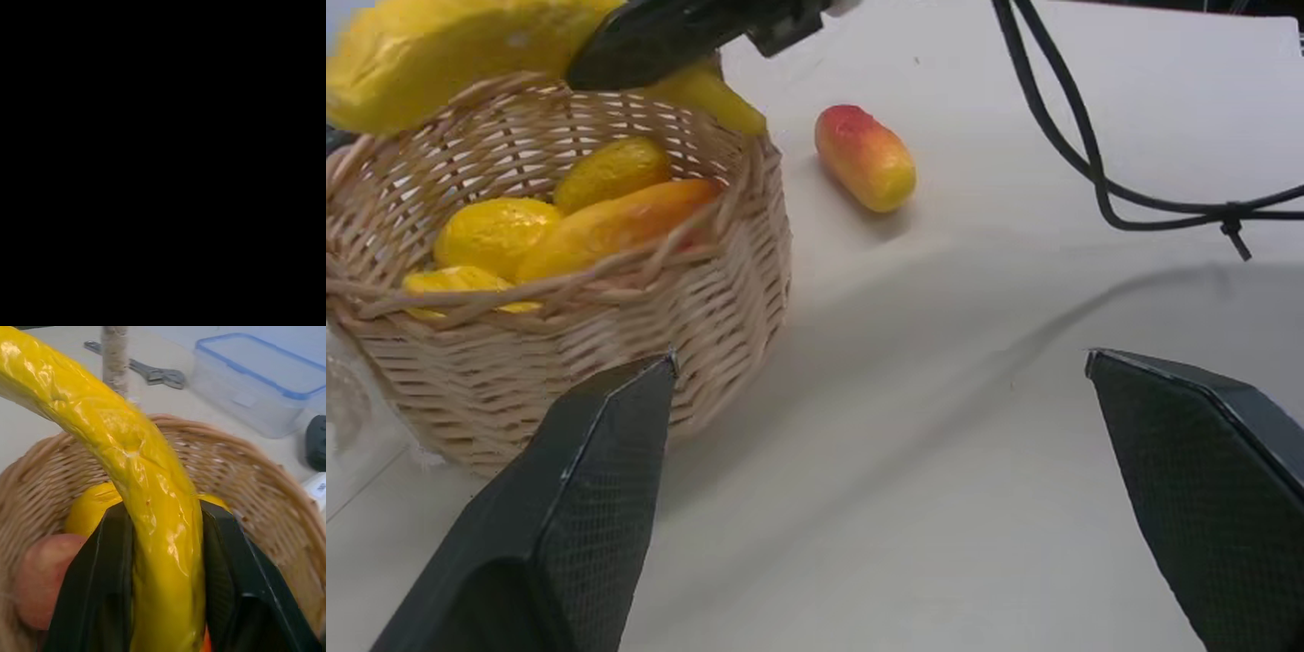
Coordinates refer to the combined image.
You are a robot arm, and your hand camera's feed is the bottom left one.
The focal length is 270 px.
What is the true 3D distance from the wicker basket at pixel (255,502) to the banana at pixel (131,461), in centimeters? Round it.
16 cm
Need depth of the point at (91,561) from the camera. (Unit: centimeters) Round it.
6 cm
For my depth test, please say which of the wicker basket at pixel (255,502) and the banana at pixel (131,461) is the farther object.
The wicker basket
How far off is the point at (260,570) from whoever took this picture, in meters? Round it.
0.06 m
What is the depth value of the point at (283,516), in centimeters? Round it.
20 cm
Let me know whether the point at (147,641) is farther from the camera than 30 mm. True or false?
True
